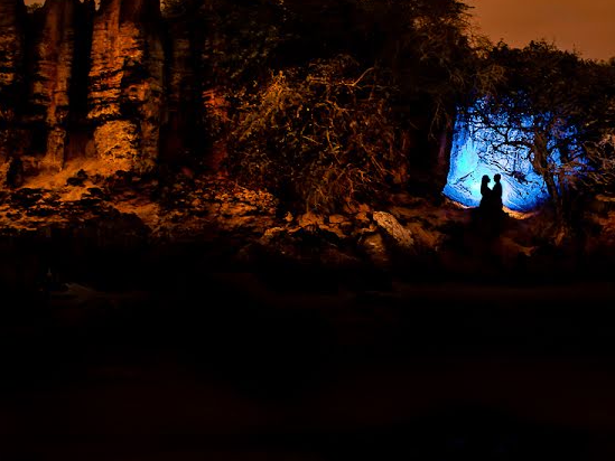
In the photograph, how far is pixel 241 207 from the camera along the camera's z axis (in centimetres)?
1680

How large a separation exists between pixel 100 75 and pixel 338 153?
267 inches

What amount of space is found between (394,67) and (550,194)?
19.7 feet

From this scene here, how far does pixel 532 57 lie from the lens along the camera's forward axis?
21424 millimetres

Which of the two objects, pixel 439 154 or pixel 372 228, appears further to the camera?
pixel 439 154

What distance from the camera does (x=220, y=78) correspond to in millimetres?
18144

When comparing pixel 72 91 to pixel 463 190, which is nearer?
pixel 72 91

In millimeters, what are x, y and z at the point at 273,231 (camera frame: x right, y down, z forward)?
(-866, 22, 15966)

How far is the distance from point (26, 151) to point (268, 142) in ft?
21.4

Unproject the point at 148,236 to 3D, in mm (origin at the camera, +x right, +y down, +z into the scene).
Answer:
(-3643, 142, 14202)

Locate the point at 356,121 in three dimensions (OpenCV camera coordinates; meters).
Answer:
(1.36, -3.06, 18.09)

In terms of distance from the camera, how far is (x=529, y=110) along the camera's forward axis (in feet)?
66.3

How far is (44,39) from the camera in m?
17.1

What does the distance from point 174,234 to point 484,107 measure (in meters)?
10.8

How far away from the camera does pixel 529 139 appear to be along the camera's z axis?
20.2 metres

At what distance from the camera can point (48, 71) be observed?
17.0 meters

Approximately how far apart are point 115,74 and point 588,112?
14.5m

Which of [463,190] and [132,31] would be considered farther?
[463,190]

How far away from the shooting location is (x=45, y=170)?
1666cm

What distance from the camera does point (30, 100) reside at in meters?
16.8

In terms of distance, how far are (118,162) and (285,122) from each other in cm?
464
